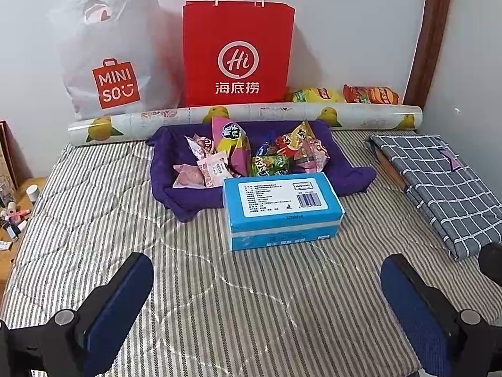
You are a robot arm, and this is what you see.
At a 0.2 metres opening, is the rectangular blue box at x=278, y=210 too wide for the gripper fingers?
Options: Yes | No
Answer:
No
Going by the photo, to move the purple cloth tray at x=346, y=178 to where the red paper bag at x=236, y=44 is, would you go right or left?
Options: right | left
Answer:
left
Does the red paper bag at x=236, y=44 have to move farther from or closer to the camera to get to the rectangular blue box at x=278, y=210?
Options: closer | farther
Answer:
closer
To land on the purple cloth tray at x=346, y=178, should the red paper bag at x=236, y=44 move up or down on screen?
Options: down | up
Answer:
down
